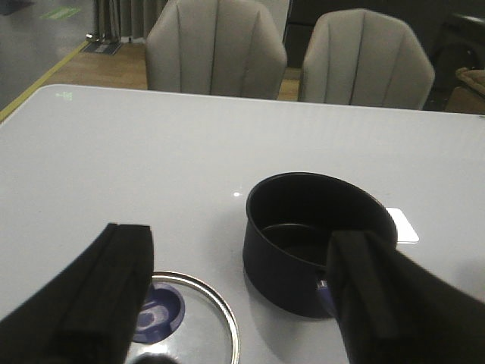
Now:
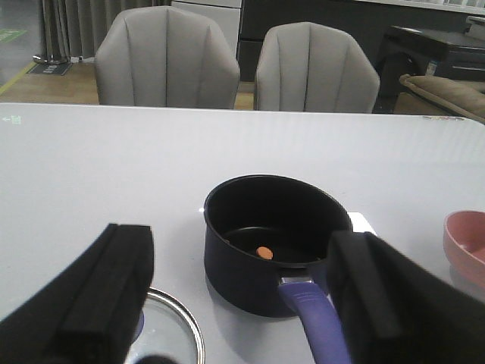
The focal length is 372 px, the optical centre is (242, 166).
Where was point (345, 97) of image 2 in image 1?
[396, 90]
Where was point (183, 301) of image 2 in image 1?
[220, 293]
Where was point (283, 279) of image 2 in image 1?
[322, 282]
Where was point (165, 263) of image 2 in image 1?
[205, 253]
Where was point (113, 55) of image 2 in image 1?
[163, 40]
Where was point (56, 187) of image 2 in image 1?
[106, 170]
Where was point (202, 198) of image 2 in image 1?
[244, 191]
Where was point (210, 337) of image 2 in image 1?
[246, 331]
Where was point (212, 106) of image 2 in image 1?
[256, 94]
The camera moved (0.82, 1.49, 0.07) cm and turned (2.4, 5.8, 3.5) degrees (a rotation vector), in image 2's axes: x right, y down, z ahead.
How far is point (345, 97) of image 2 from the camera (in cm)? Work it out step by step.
In image 1: (396, 90)
Lens distortion: small
Without the rotation = (396, 90) rotated by (-2.4, -5.8, -3.5) degrees = (348, 101)
Disparity in y = 101 - 97 = 4 px, too small to triangulate
Estimated depth ≈ 134.1 cm
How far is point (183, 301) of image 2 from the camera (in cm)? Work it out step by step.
In image 1: (220, 293)
Lens distortion: small
Without the rotation = (220, 293) rotated by (-2.4, -5.8, -3.5) degrees = (190, 314)
Disparity in y = 314 - 301 = 13 px
Pixels from centre = 314 - 166 = 148 px
Depth = (focal length × move down - pixels from centre × move ahead) / disparity = (372 × 1.49 - 148 × 0.07) / 13 = (554.28 - 10.36) / 13 = 543.92 / 13 = 41.8 cm
